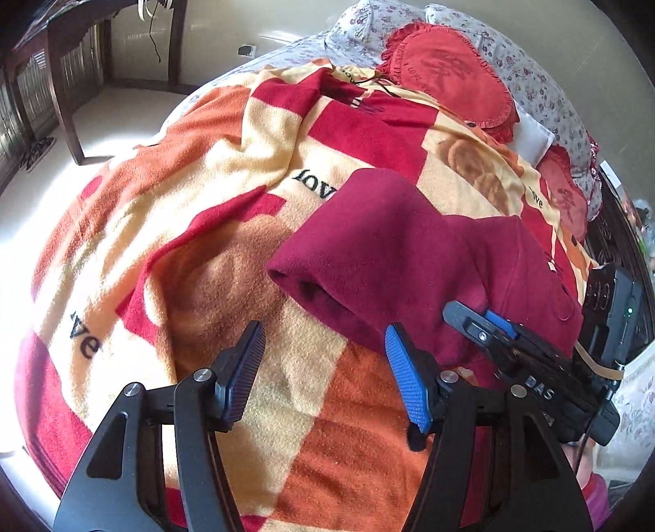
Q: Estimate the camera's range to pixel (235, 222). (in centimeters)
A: Depth: 17 cm.
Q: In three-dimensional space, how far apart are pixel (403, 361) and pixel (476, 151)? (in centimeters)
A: Just about 36 cm.
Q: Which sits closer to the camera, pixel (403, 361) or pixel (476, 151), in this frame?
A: Pixel (403, 361).
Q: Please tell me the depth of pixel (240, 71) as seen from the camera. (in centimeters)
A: 39 cm, roughly.
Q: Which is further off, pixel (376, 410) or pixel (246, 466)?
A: My answer is pixel (376, 410).
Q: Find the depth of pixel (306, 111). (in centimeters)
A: 23 cm, roughly.
